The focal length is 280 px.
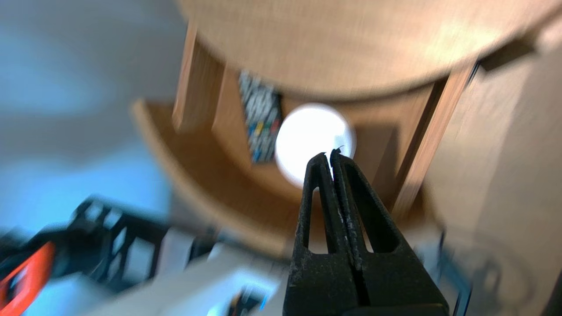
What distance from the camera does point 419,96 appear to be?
1.000 ft

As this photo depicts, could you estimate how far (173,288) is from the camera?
30.0 cm

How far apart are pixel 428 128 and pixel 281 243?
0.187 meters

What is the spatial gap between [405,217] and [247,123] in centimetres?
22.0

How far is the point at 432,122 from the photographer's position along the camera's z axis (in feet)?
0.884

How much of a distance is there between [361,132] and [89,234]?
0.457 metres

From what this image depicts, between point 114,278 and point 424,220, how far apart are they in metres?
0.510

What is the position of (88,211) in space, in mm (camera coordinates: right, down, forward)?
(-349, 94, 503)

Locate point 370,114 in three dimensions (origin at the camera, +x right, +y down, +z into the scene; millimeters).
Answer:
(103, -52, 332)

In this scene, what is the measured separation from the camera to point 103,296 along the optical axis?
509 mm

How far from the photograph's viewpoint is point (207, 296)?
0.310 m

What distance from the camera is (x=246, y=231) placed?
12.04 inches

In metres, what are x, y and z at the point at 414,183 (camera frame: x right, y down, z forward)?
(0.133, 0.024, 0.284)

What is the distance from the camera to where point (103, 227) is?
0.483 metres

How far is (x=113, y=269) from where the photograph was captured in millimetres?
490

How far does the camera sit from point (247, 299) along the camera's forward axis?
36.3 centimetres
